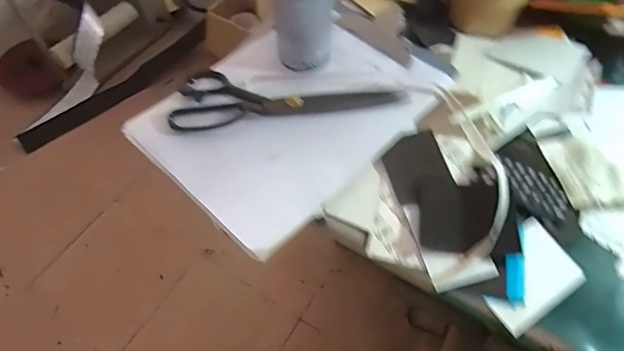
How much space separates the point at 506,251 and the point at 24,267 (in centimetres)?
149.3

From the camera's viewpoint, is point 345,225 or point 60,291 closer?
point 345,225

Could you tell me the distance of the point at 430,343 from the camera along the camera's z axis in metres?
1.169

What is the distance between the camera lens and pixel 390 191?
41.1cm

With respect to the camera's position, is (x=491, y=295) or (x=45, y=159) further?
(x=45, y=159)

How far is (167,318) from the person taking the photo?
4.236 ft

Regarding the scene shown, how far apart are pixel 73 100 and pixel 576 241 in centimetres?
180.6

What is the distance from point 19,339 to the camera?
127.5cm

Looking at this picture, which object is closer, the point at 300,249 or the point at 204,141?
the point at 204,141

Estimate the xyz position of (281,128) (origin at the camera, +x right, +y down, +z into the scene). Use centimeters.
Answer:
(-3.2, -5.0, 45.4)

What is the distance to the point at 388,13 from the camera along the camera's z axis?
0.522m

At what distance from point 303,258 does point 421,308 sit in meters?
0.387

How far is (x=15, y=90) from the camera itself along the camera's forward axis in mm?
1730

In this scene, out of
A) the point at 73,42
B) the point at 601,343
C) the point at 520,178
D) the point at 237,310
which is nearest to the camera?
the point at 601,343

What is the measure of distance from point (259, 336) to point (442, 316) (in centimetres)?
53.2

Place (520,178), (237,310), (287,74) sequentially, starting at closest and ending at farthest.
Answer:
(520,178) → (287,74) → (237,310)

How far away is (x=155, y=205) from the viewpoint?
147.5 cm

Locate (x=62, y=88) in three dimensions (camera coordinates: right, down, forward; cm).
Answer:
(-100.3, -34.7, 171.4)

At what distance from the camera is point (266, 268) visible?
1.347 meters

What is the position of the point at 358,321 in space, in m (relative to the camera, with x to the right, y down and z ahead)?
(0.134, 0.419, 1.212)

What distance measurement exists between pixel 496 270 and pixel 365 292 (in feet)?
2.999

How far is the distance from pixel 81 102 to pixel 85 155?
0.252 metres

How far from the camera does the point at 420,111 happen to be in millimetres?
455
